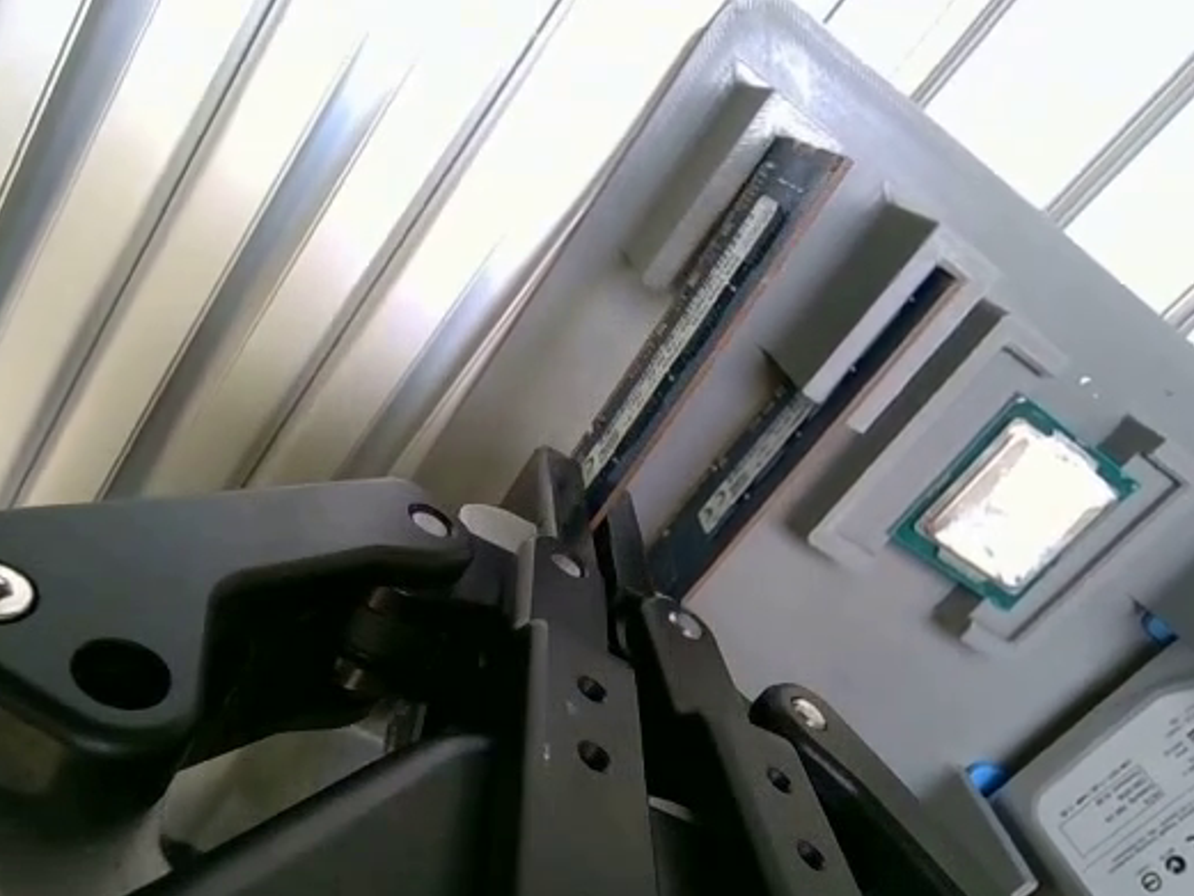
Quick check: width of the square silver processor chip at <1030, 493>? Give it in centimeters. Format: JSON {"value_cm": 3.2}
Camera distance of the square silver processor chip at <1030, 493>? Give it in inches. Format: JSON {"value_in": 7.2}
